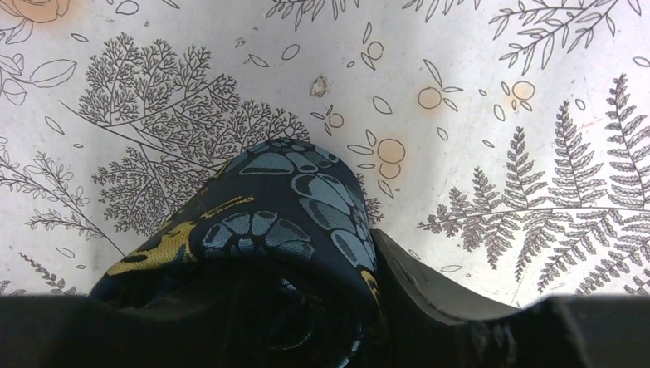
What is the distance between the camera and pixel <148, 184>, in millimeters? 150 mm.
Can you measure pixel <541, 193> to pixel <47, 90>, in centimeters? 19.9 cm.
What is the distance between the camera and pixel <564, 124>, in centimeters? 13.4 cm.
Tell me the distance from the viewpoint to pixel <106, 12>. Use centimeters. 12.9 cm.
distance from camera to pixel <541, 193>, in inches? 5.6 in.
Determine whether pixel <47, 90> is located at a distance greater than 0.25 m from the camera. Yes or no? No.
